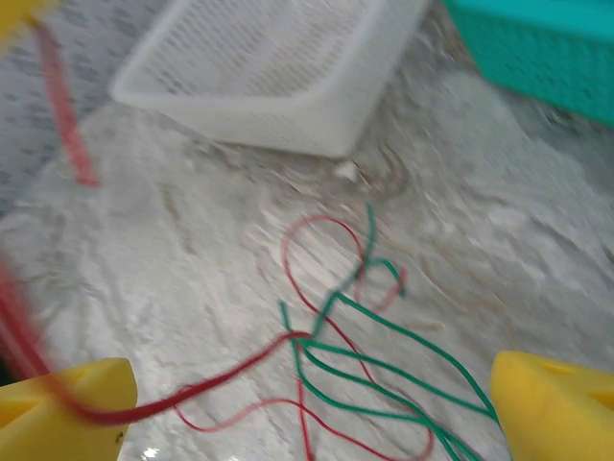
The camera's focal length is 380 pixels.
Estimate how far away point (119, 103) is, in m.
0.59
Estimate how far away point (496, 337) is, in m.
0.22
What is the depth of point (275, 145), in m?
0.35
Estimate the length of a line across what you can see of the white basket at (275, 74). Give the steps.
Actual size ≈ 26.0 cm
Edge pixels: (115, 78), (388, 78)
Size in pixels = 388 − 115 = 273 px
